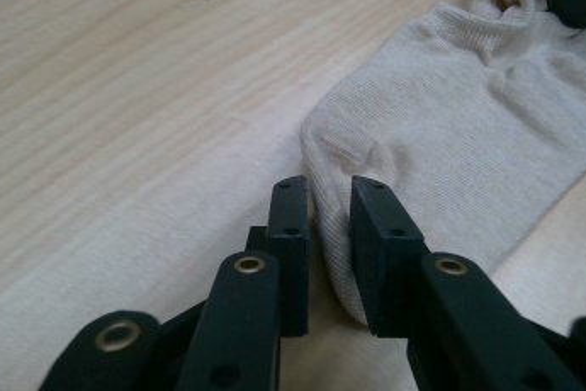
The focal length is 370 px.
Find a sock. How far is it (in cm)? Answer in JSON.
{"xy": [471, 116], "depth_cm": 12.7}
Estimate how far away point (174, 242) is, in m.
0.111
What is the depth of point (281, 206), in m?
0.085
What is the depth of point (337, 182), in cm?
10.6
